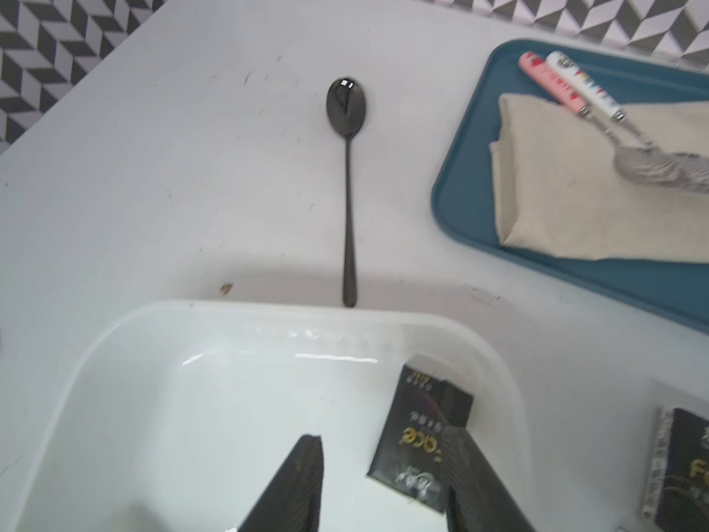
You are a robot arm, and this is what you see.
Suppose the lens faces north horizontally: is the blue tray near column 671, row 303 more to the west or east of the image centre?
A. west
B. east
Answer: B. east
One statement says the box near column 180, row 407 is right of the image centre; another says it is left. Which should be rejected, the second or the first?
A. the first
B. the second
Answer: A. the first
